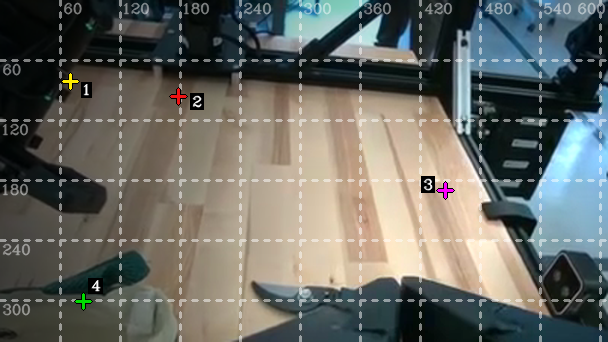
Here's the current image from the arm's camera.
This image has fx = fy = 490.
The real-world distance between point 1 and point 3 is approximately 0.508 meters.
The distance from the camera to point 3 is 0.571 meters.
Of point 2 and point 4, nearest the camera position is point 4.
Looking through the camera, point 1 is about 0.692 meters away.
